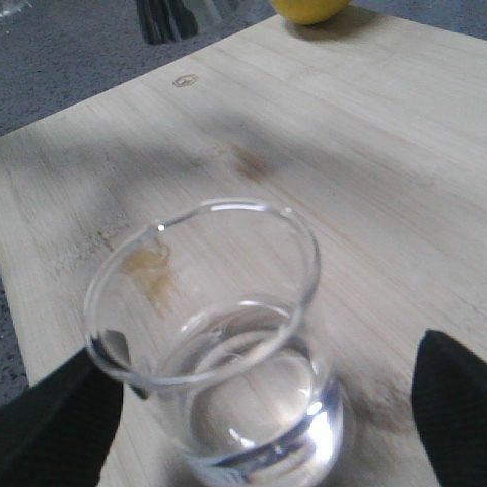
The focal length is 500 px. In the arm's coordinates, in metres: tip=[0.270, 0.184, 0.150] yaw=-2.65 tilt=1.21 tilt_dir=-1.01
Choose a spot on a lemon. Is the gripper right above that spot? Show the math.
Lemon: pixel (308, 15)
Where the gripper would land: (294, 414)
Error right in the image: about 0.025 m
Error up in the image: about 0.268 m
Image right, in the arm's axes = (cos(yaw), sin(yaw)) = (cos(-2.65), sin(-2.65)) = (-0.882, -0.472)
Image up, in the arm's axes = (-sin(yaw), cos(yaw)) = (0.472, -0.882)
Move = error right * image right + error up * image up = 0.025 * (-0.882, -0.472) + 0.268 * (0.472, -0.882) = (0.104, -0.248) m
Goal = tip + move = (0.270, 0.184) + (0.104, -0.248) = (0.374, -0.064) m
Distance to move = sqrt(0.104^2 + (-0.248)^2) = 0.269 m
Lined up (within 0.02 m)? 0.269 >= 0.02, so no
